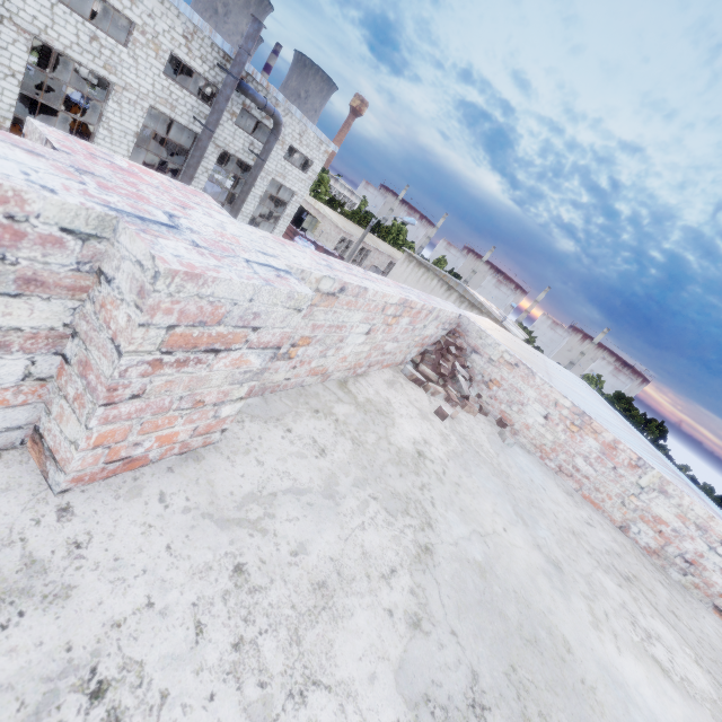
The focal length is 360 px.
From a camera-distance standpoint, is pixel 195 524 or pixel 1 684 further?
pixel 195 524

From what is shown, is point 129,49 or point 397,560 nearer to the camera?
point 397,560

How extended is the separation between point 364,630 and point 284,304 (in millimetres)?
1198

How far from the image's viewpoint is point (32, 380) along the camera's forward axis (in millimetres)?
966

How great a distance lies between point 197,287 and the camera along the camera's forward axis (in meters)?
0.89

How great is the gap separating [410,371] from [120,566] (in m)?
3.16

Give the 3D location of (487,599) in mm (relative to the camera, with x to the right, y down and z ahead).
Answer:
(649, 1221, 1847)

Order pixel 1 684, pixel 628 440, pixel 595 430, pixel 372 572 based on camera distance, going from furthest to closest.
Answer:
1. pixel 628 440
2. pixel 595 430
3. pixel 372 572
4. pixel 1 684

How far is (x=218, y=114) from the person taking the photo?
61.8 ft

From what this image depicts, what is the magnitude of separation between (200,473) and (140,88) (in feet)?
73.6

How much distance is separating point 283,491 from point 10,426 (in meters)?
0.95

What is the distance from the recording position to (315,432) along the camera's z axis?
6.82 feet

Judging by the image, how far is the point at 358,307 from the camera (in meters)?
2.17

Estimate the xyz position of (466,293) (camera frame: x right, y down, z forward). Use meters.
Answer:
(11.92, -7.59, 40.81)

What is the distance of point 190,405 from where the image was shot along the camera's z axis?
4.00 feet

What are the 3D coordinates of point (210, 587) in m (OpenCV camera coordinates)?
(-0.46, 0.69, 1.11)

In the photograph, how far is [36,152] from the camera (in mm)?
838

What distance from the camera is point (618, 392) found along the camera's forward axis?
66.6 meters

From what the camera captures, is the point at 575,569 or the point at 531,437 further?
the point at 531,437

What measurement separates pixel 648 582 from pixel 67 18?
908 inches

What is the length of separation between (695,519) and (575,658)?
3.25 m

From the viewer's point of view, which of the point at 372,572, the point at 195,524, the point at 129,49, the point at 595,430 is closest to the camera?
the point at 195,524

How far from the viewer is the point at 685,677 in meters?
2.45
